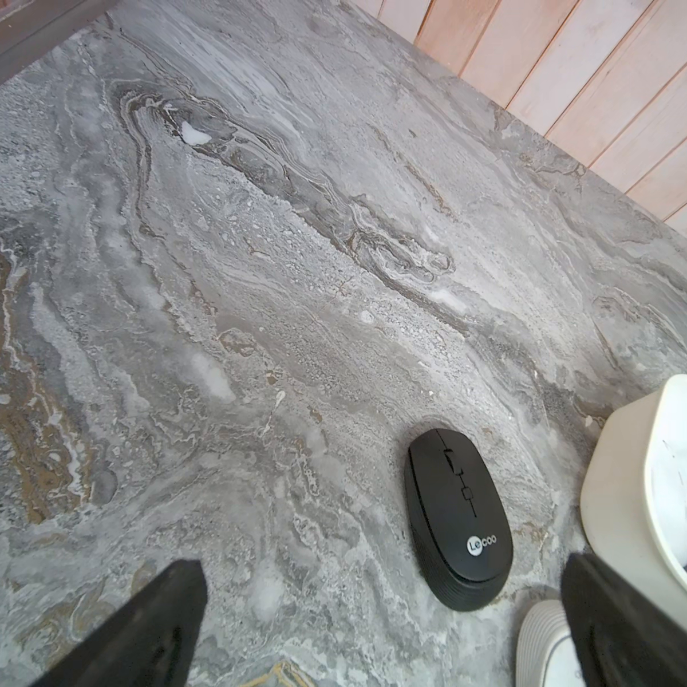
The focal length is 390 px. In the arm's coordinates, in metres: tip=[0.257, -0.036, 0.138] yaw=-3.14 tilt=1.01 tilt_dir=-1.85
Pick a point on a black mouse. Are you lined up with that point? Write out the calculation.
Black mouse: at (456, 509)
Where the gripper would land, going straight down: (287, 567)
Offset right in the image ≈ 0.087 m
Offset up in the image ≈ 0.028 m
Image right, in the arm's axes = (cos(yaw), sin(yaw)) = (cos(-3.14), sin(-3.14)) = (-1.000, -0.002)
Image up, in the arm's axes = (-sin(yaw), cos(yaw)) = (0.002, -1.000)
Move = offset right · image right + offset up · image up = 0.087 · (-1.000, -0.002) + 0.028 · (0.002, -1.000) = (-0.087, -0.028) m
New position = tip + move = (0.257, -0.036) + (-0.087, -0.028) = (0.170, -0.064) m
Length of the move = √((-0.087)² + (-0.028)²) = 0.091 m
Lined up (within 0.02 m)? 0.091 ≥ 0.02, so no
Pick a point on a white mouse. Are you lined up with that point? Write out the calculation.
White mouse: at (670, 485)
Where the gripper would land, going straight down: (287, 567)
Offset right in the image ≈ 0.272 m
Offset up in the image ≈ 0.051 m
Image right, in the arm's axes = (cos(yaw), sin(yaw)) = (cos(-3.14), sin(-3.14)) = (-1.000, -0.002)
Image up, in the arm's axes = (-sin(yaw), cos(yaw)) = (0.002, -1.000)
Move = offset right · image right + offset up · image up = 0.272 · (-1.000, -0.002) + 0.051 · (0.002, -1.000) = (-0.272, -0.052) m
New position = tip + move = (0.257, -0.036) + (-0.272, -0.052) = (-0.015, -0.088) m
Length of the move = √((-0.272)² + (-0.052)²) = 0.277 m
Lined up (within 0.02 m)? 0.277 ≥ 0.02, so no
